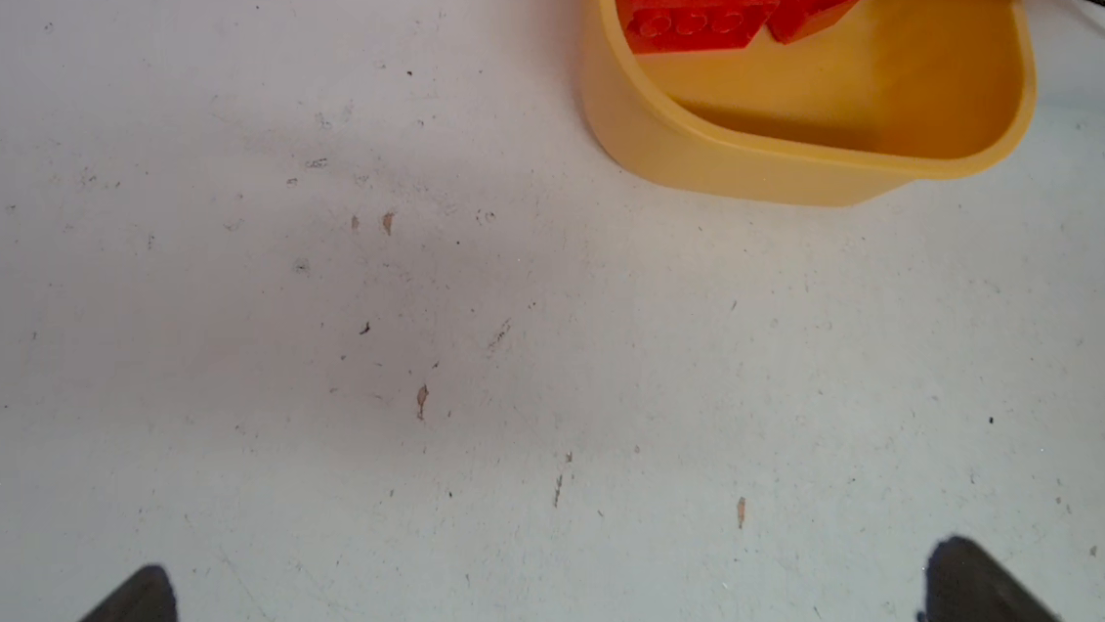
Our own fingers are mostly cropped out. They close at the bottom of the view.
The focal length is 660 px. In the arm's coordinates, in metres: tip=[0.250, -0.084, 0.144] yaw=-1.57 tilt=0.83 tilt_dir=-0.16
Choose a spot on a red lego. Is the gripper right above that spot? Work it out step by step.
Red lego: at (688, 5)
Where the gripper would land: (415, 545)
Gap right in the image ≈ 0.097 m
Gap up in the image ≈ 0.185 m
Image right, in the arm's axes = (cos(yaw), sin(yaw)) = (cos(-1.57), sin(-1.57)) = (0.001, -1.000)
Image up, in the arm's axes = (-sin(yaw), cos(yaw)) = (1.000, 0.001)
Move = gap right × image right + gap up × image up = 0.097 × (0.001, -1.000) + 0.185 × (1.000, 0.001) = (0.185, -0.097) m
Goal = tip + move = (0.250, -0.084) + (0.185, -0.097) = (0.435, -0.181) m
Length of the move = √(0.185² + (-0.097)²) = 0.209 m
Lined up (within 0.02 m)? 0.209 ≥ 0.02, so no
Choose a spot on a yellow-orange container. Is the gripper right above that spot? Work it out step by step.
Yellow-orange container: at (896, 99)
Where the gripper would land: (415, 545)
Gap right in the image ≈ 0.204 m
Gap up in the image ≈ 0.168 m
Image right, in the arm's axes = (cos(yaw), sin(yaw)) = (cos(-1.57), sin(-1.57)) = (0.001, -1.000)
Image up, in the arm's axes = (-sin(yaw), cos(yaw)) = (1.000, 0.001)
Move = gap right × image right + gap up × image up = 0.204 × (0.001, -1.000) + 0.168 × (1.000, 0.001) = (0.168, -0.204) m
Goal = tip + move = (0.250, -0.084) + (0.168, -0.204) = (0.418, -0.288) m
Length of the move = √(0.168² + (-0.204)²) = 0.264 m
Lined up (within 0.02 m)? 0.264 ≥ 0.02, so no
